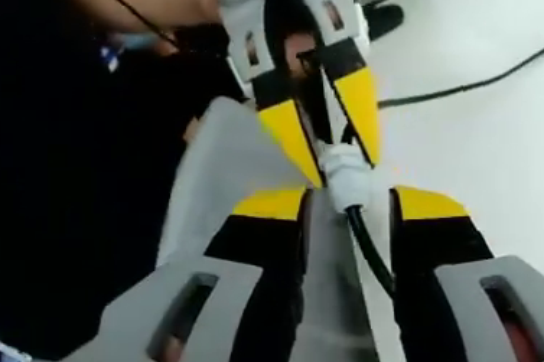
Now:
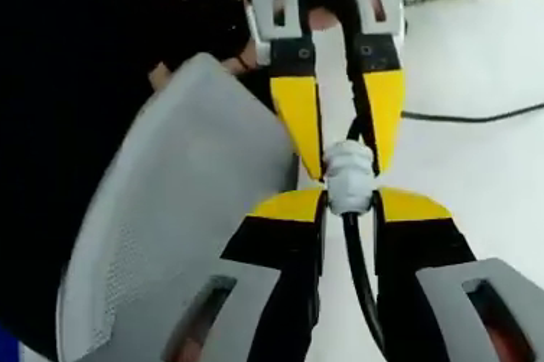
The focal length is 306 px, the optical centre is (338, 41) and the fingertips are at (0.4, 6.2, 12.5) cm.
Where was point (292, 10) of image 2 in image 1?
[262, 47]
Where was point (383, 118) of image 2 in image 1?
[361, 116]
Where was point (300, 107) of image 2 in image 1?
[288, 129]
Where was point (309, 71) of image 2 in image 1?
[288, 95]
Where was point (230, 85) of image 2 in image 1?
[251, 120]
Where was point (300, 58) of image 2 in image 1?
[279, 86]
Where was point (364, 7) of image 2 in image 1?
[322, 21]
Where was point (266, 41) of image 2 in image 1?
[247, 82]
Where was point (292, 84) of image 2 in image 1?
[276, 112]
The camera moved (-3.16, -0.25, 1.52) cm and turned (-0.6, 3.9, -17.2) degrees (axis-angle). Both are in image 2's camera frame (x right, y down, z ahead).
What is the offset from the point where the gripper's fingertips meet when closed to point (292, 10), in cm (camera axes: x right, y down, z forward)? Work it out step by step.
Match in image 1: (262, 47)
Lens distortion: small
With the camera's turn undone = (262, 47) rotated by (0.6, -3.9, 17.2) degrees = (242, 18)
Shift in x = 242 - 292 = -50 px
Pixels from centre = 242 - 338 = -96 px
Depth = (focal length * move right - pixels from centre * move ahead) / shift = (306 * (-3.16) - (-96) * 1.52) / (-50) = (-966.96 - (-145.92)) / (-50) = -821.04 / (-50) = 16.4 cm
Right of the camera = (x - centre x) * depth / focal length = (292 - 338) * 16.4 / 306 = -2.5 cm
Down from the camera = (y - centre y) * depth / focal length = (10 - 41) * 16.4 / 306 = -1.7 cm
Offset = (right, down, depth) - fingertips = (-2.5, -1.7, 16.4) - (0.4, 6.2, 12.5) = (-2.9, -7.9, 3.9) cm
Is that point where the fingertips would close? no
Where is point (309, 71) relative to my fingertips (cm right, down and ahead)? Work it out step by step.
Match in image 1: (288, 95)
Lens distortion: small
With the camera's turn undone = (288, 95) rotated by (0.6, -3.9, 17.2) degrees = (253, 72)
Shift in x = 253 - 309 = -56 px
Pixels from centre = 253 - 338 = -85 px
Depth = (focal length * move right - pixels from centre * move ahead) / shift = (306 * (-3.16) - (-85) * 1.52) / (-56) = (-966.96 - (-129.2)) / (-56) = -837.76 / (-56) = 15.0 cm
Right of the camera = (x - centre x) * depth / focal length = (309 - 338) * 15.0 / 306 = -1.4 cm
Down from the camera = (y - centre y) * depth / focal length = (71 - 41) * 15.0 / 306 = 1.5 cm
Offset = (right, down, depth) - fingertips = (-1.4, 1.5, 15.0) - (0.4, 6.2, 12.5) = (-1.8, -4.7, 2.5) cm
Is that point where the fingertips would close? no
